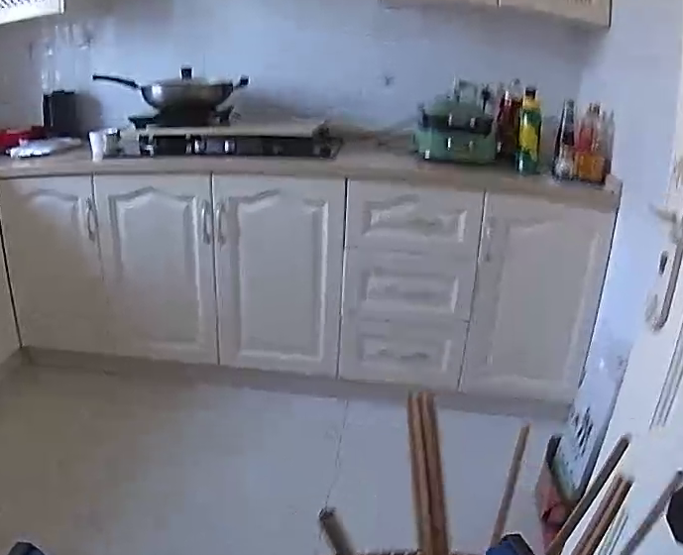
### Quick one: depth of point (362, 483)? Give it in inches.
63.9

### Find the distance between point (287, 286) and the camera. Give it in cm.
191.9

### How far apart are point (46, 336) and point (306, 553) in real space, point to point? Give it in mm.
1329

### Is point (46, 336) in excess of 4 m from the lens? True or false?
False

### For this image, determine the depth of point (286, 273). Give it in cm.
190.6

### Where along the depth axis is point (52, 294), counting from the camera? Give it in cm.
202.2

